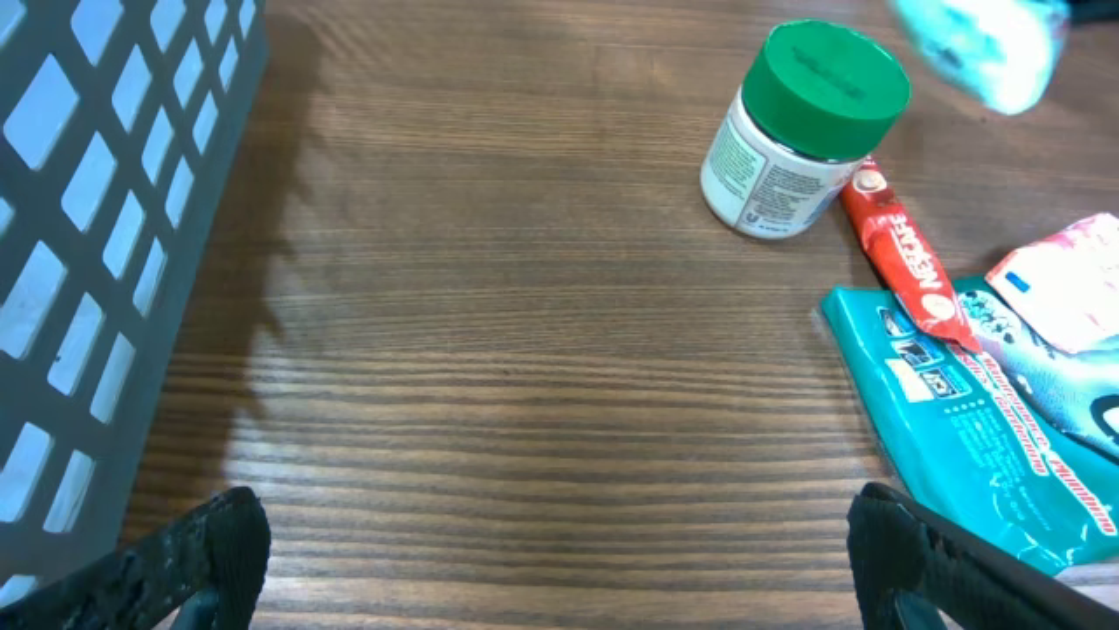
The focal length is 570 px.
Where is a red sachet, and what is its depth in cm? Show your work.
Pixel: (896, 245)
Edge pixels: (885, 279), (930, 250)
Span in the image = sqrt((930 - 885)^2 + (279 - 250)^2) = 54 px
Physical span: about 2.7 cm
Depth = focal length * physical span / span in the image = 570 * 2.7 / 54 = 28.5 cm
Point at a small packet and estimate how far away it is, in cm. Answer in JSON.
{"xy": [1055, 279], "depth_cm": 27.0}
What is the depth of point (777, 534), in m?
0.22
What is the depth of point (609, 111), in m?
0.33
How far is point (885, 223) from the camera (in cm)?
29.5
